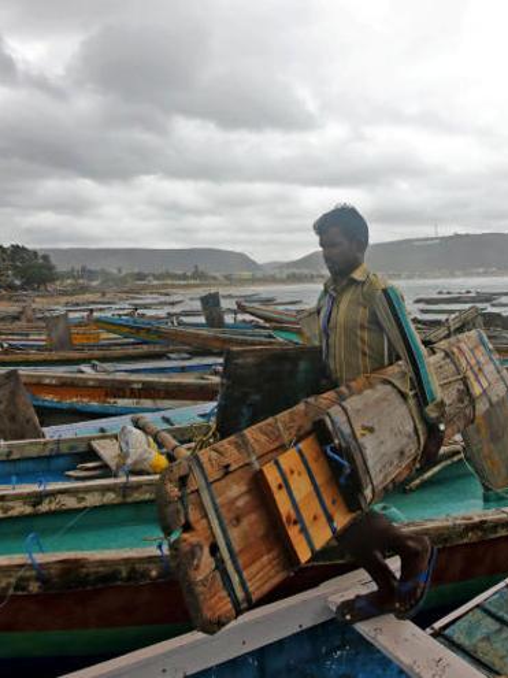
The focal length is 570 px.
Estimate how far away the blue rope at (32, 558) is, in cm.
310.4
